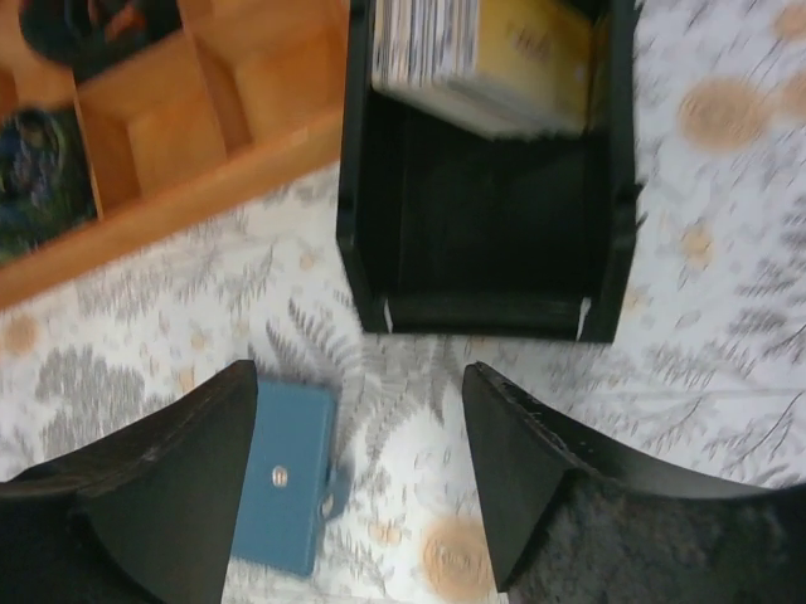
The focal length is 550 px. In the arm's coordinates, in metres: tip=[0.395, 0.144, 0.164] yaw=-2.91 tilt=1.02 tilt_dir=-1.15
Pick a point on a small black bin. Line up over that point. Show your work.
Small black bin: at (488, 225)
Where the gripper would land: (445, 372)
Error right in the image ≈ 0.025 m
Error up in the image ≈ 0.079 m
Image right, in the arm's axes = (cos(yaw), sin(yaw)) = (cos(-2.91), sin(-2.91)) = (-0.973, -0.230)
Image up, in the arm's axes = (-sin(yaw), cos(yaw)) = (0.230, -0.973)
Move = error right × image right + error up × image up = 0.025 × (-0.973, -0.230) + 0.079 × (0.230, -0.973) = (-0.006, -0.083) m
Goal = tip + move = (0.395, 0.144) + (-0.006, -0.083) = (0.389, 0.061) m
Distance to move = √((-0.006)² + (-0.083)²) = 0.083 m
Already lined up (within 0.02 m)? 0.083 ≥ 0.02, so no
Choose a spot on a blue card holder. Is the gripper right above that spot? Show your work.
Blue card holder: at (295, 493)
Where the gripper would land: (445, 372)
Error right in the image ≈ -0.081 m
Error up in the image ≈ -0.066 m
Image right, in the arm's axes = (cos(yaw), sin(yaw)) = (cos(-2.91), sin(-2.91)) = (-0.973, -0.230)
Image up, in the arm's axes = (-sin(yaw), cos(yaw)) = (0.230, -0.973)
Move = error right × image right + error up × image up = -0.081 × (-0.973, -0.230) + (-0.066) × (0.230, -0.973) = (0.064, 0.083) m
Goal = tip + move = (0.395, 0.144) + (0.064, 0.083) = (0.459, 0.227) m
Distance to move = √(0.064² + 0.083²) = 0.105 m
Lined up (within 0.02 m)? 0.105 ≥ 0.02, so no
